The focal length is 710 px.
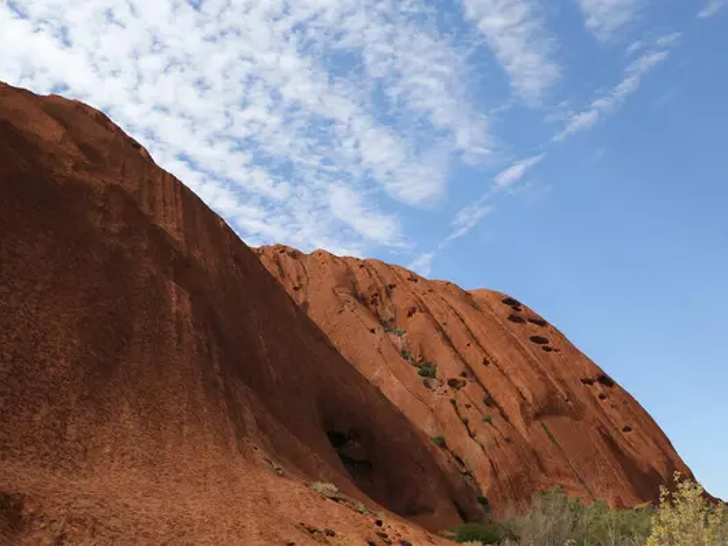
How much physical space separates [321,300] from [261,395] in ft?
84.9

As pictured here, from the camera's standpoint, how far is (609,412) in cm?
5363

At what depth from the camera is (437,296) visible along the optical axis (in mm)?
55489

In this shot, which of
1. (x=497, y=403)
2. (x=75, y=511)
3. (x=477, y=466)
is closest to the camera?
(x=75, y=511)

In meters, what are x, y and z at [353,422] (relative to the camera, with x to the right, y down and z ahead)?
(-0.47, 6.45, 30.77)

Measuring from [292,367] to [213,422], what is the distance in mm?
8997

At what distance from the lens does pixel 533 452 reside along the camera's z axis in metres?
43.8

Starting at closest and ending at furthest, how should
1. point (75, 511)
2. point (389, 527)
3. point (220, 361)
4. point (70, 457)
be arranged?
point (75, 511) < point (70, 457) < point (389, 527) < point (220, 361)

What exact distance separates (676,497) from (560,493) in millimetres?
28976

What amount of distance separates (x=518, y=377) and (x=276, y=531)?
35935mm

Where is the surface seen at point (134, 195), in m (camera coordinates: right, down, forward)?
(-8.57, -2.88, 26.85)

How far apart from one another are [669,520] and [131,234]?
19898 millimetres

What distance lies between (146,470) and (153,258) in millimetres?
9076

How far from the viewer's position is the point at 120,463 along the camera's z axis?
52.5 feet

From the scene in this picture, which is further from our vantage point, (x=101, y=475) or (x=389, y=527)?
(x=389, y=527)

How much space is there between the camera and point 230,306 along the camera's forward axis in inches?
1047

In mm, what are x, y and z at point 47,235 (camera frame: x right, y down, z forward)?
(-8892, -1053, 20215)

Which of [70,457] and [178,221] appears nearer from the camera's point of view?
[70,457]

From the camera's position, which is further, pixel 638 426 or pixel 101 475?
pixel 638 426

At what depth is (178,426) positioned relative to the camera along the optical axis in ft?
61.0

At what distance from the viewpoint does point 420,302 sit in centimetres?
5364

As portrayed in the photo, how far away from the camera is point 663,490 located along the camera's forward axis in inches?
317

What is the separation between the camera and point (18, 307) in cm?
1760
